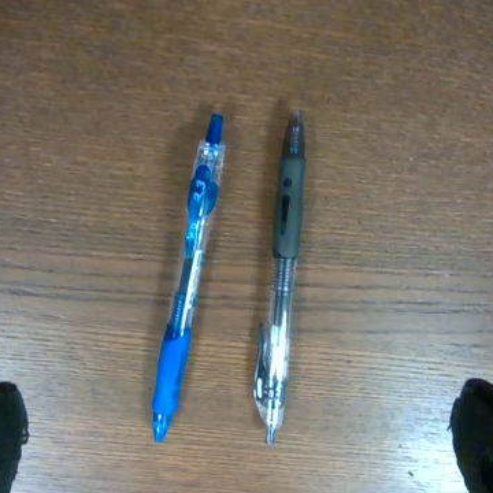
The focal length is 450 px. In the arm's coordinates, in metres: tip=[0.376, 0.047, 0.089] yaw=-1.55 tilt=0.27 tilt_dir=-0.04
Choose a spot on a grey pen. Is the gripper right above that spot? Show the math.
Grey pen: pixel (275, 330)
Going straight down, the gripper lands at: (239, 282)
Offset right in the picture ≈ 0.016 m
Offset up in the picture ≈ -0.019 m
Picture right, in the arm's axes = (cos(yaw), sin(yaw)) = (cos(-1.55), sin(-1.55)) = (0.021, -1.000)
Picture up, in the arm's axes = (-sin(yaw), cos(yaw)) = (1.000, 0.021)
Move = offset right * picture right + offset up * picture up = 0.016 * (0.021, -1.000) + (-0.019) * (1.000, 0.021) = (-0.019, -0.016) m
Goal = tip + move = (0.376, 0.047) + (-0.019, -0.016) = (0.357, 0.031) m
Length of the move = sqrt((-0.019)^2 + (-0.016)^2) = 0.025 m
Lined up (within 0.02 m)? 0.025 >= 0.02, so no
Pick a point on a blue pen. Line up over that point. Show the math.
Blue pen: pixel (203, 197)
Going straight down, the gripper lands at: (239, 282)
Offset right in the picture ≈ -0.014 m
Offset up in the picture ≈ 0.037 m
Picture right, in the arm's axes = (cos(yaw), sin(yaw)) = (cos(-1.55), sin(-1.55)) = (0.021, -1.000)
Picture up, in the arm's axes = (-sin(yaw), cos(yaw)) = (1.000, 0.021)
Move = offset right * picture right + offset up * picture up = -0.014 * (0.021, -1.000) + 0.037 * (1.000, 0.021) = (0.037, 0.015) m
Goal = tip + move = (0.376, 0.047) + (0.037, 0.015) = (0.413, 0.062) m
Length of the move = sqrt(0.037^2 + 0.015^2) = 0.040 m
Lined up before moving (within 0.02 m)? 0.040 >= 0.02, so no
